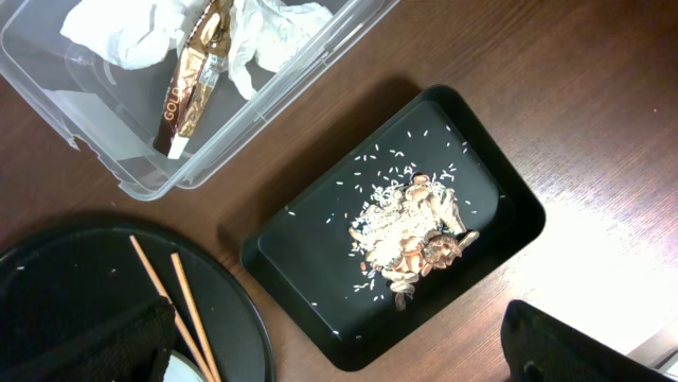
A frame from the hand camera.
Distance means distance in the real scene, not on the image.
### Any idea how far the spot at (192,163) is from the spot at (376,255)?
21.5 cm.

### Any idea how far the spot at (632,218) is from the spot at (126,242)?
56.9 cm.

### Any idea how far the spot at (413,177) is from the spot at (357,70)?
12.8 cm.

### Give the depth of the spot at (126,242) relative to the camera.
38.3 cm.

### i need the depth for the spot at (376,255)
38.3 cm.

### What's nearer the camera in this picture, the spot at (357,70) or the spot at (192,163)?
The spot at (192,163).

